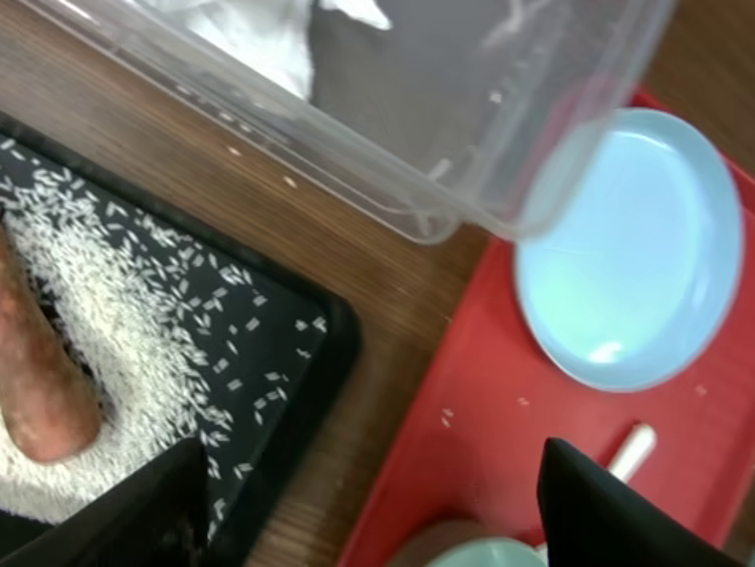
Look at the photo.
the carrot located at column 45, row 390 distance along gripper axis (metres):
0.114
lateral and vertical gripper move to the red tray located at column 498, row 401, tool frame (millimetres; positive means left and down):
(-80, 150)
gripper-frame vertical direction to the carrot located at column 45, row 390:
down
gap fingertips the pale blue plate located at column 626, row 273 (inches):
12.6
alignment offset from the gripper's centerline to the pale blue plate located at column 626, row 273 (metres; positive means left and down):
(-0.174, 0.082)
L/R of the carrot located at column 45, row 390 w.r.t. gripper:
left
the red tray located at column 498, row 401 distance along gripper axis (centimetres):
20.3
